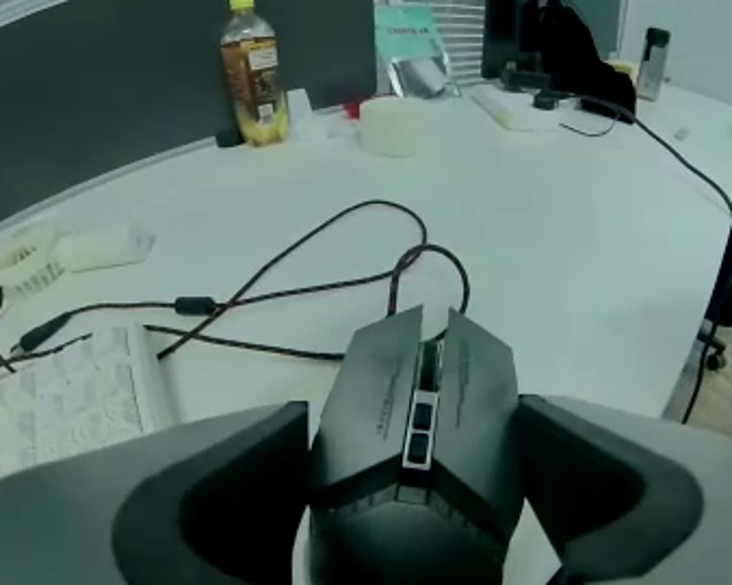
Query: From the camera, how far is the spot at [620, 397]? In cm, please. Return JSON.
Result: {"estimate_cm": 13.6}
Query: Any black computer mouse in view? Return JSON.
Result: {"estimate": true}
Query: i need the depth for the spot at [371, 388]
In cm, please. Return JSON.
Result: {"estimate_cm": 11.3}
